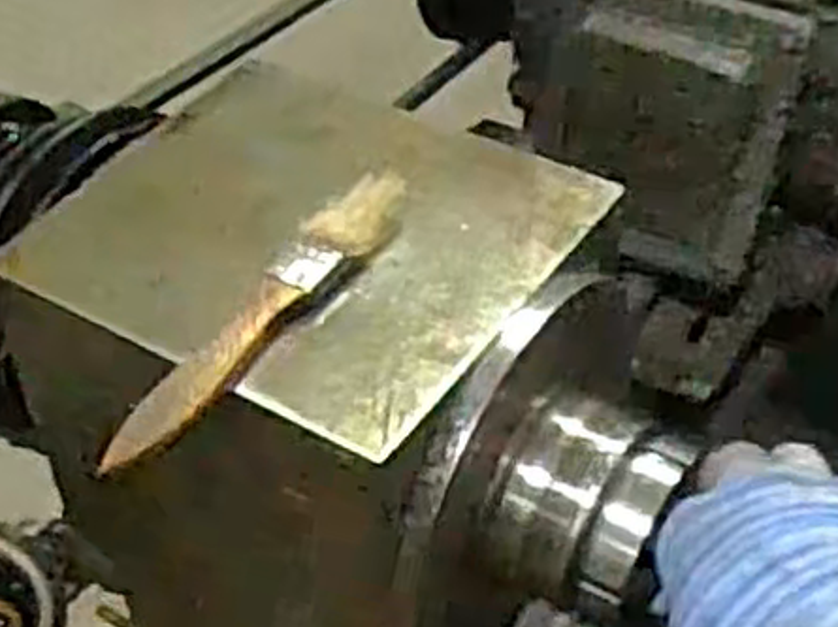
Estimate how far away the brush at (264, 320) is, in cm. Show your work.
Opposite edges: (94, 472), (405, 182)
Real span parallel to the image plane ~ 13.7 cm
Apparent span = sqrt((405 - 94)**2 + (472 - 182)**2) = 425 px
Focal length ~ 1320 px
Distance = focal length * real span / apparent span = 1320 * 13.7 / 425 = 42.6 cm
